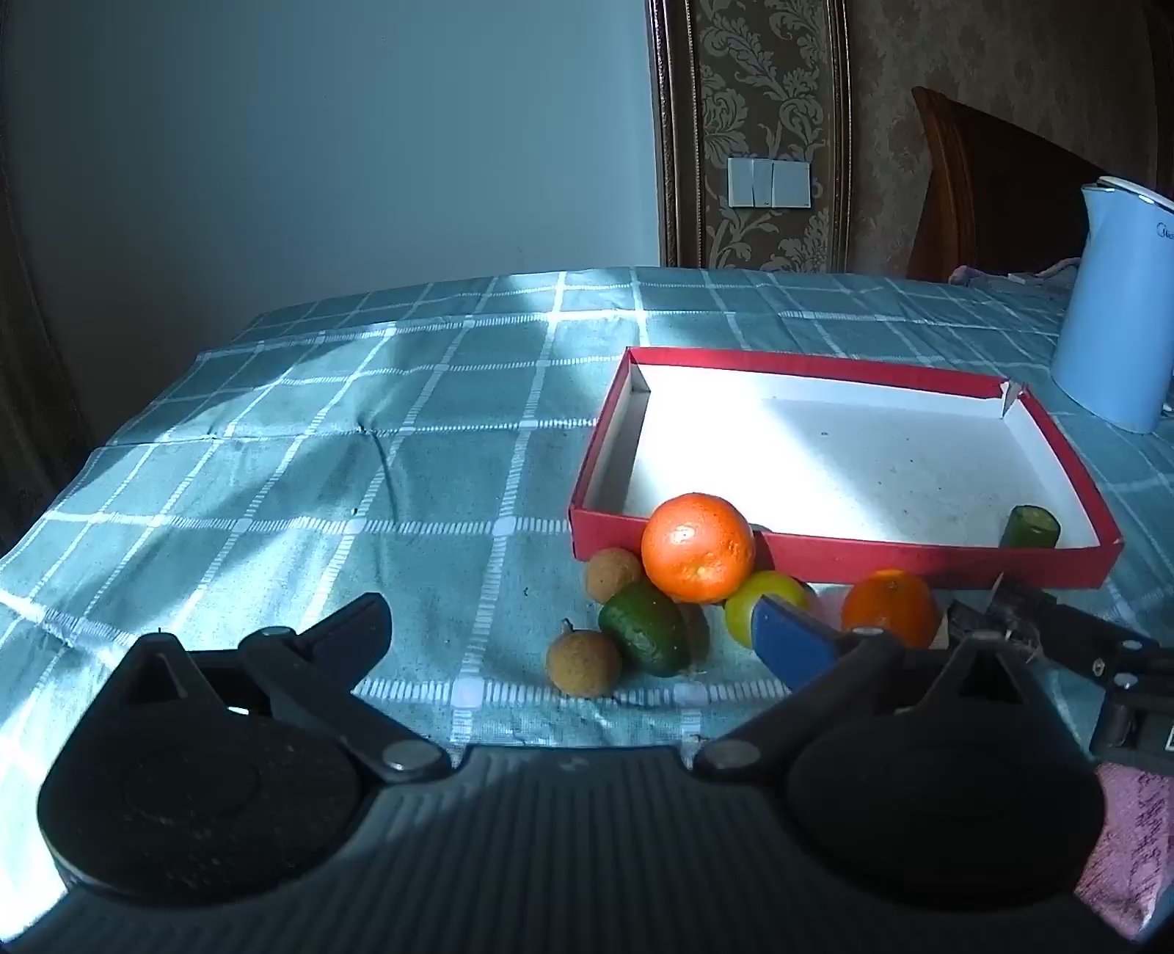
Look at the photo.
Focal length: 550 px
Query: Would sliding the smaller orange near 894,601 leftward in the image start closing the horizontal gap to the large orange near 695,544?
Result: Yes.
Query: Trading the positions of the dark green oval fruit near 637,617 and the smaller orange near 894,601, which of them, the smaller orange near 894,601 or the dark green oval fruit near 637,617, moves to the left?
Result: The smaller orange.
